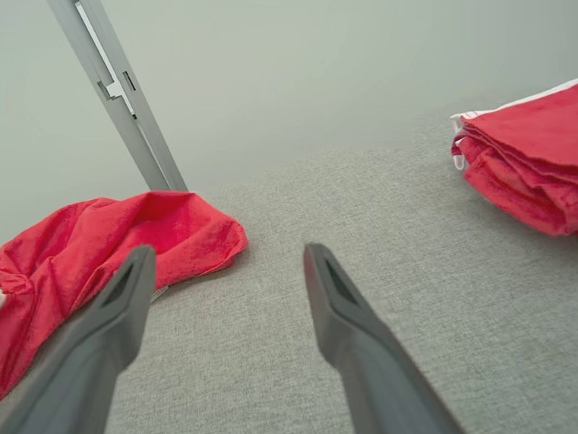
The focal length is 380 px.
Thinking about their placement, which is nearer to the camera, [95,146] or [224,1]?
[224,1]

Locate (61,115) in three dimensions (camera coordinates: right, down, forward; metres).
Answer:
(-0.430, -0.197, 0.652)

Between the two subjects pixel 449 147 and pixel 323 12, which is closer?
pixel 449 147

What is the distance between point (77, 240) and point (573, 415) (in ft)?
1.07

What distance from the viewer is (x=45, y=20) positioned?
22.58 inches

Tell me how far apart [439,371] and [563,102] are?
22.7cm

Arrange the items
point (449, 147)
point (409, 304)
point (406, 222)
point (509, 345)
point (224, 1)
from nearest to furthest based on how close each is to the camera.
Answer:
point (509, 345)
point (409, 304)
point (406, 222)
point (449, 147)
point (224, 1)

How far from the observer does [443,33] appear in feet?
2.32

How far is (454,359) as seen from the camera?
7.94 inches

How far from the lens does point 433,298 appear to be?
0.767ft

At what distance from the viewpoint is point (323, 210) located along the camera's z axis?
33.4 cm

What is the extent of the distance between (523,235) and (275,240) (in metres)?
0.16

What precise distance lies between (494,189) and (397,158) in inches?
5.11

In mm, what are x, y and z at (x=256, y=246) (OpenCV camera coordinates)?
(-27, 25, 312)

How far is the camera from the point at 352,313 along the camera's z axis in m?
0.09

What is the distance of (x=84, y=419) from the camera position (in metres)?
0.06

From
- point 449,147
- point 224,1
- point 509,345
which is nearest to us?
point 509,345

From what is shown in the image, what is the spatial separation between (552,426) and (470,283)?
0.269 feet

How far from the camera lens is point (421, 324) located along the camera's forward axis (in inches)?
8.70

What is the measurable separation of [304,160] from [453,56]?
44.6cm

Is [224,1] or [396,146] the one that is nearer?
[396,146]

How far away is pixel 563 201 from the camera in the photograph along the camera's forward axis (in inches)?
8.39

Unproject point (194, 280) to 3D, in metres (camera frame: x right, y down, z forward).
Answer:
(-0.075, 0.051, 0.293)
